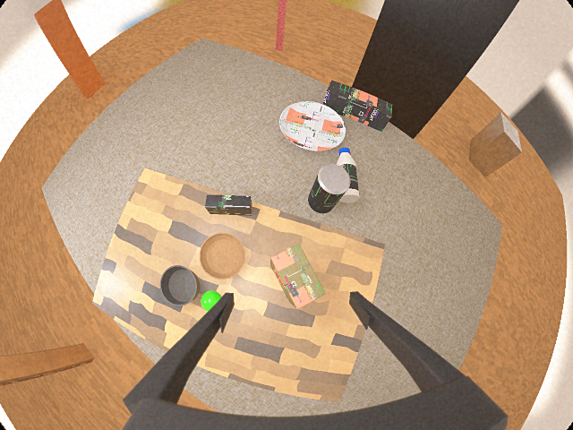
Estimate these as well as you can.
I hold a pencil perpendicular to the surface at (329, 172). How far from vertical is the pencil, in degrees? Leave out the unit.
0
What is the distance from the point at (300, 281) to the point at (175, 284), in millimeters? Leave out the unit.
289
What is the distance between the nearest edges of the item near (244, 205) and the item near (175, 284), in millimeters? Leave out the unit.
133
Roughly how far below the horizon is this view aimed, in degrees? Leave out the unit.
71
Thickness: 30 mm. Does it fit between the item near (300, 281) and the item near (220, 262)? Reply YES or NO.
YES.
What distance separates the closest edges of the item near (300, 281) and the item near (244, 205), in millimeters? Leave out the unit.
120
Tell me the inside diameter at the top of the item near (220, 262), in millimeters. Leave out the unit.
96
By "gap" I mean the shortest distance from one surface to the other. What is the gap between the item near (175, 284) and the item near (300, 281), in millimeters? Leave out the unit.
158
